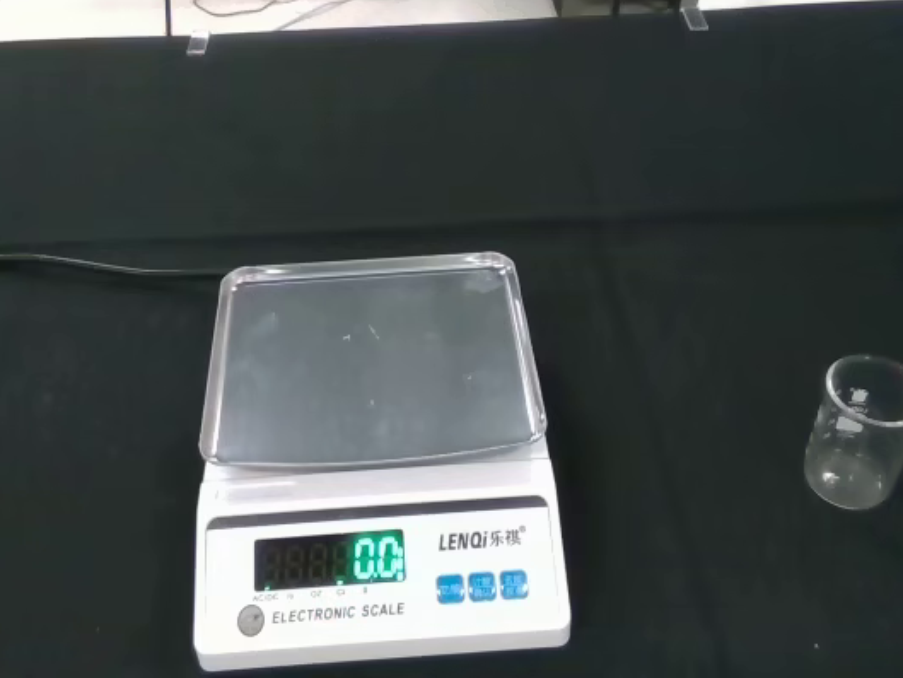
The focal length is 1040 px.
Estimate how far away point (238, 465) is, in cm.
54.9
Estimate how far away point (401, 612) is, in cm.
52.7
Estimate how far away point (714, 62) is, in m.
0.995
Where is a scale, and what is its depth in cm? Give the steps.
Position in the image: (378, 502)
Endpoints: (206, 471), (547, 446)
Span in pixels = √((547 − 206)² + (471 − 446)²) = 342 px
Real span ≈ 18.2 cm
Depth = focal length × real span ÷ span in pixels = 1040 × 18.2 ÷ 342 = 55.3 cm
